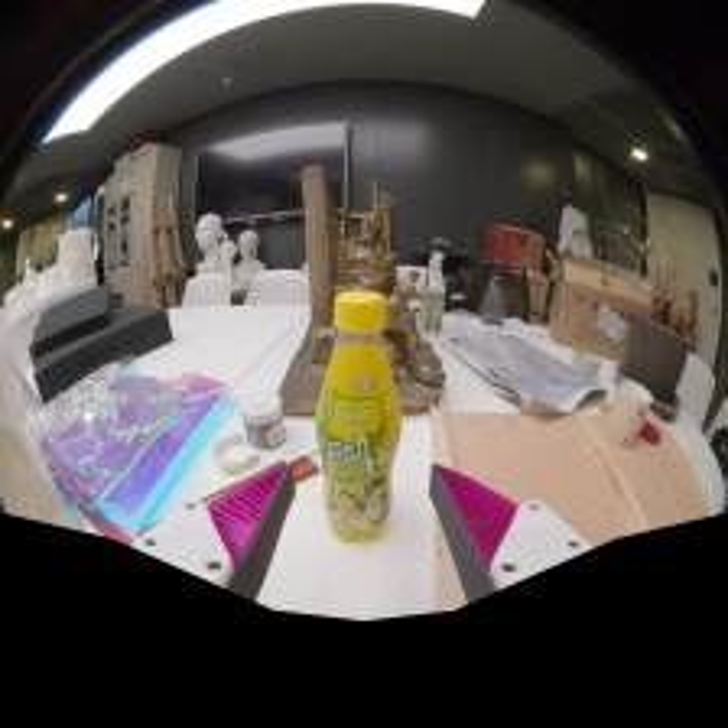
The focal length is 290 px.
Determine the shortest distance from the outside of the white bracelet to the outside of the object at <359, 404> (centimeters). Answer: 13.5 cm
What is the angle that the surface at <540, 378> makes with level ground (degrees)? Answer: 6°
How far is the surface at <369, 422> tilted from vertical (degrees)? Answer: 17°
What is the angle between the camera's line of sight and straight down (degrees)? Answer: 65°
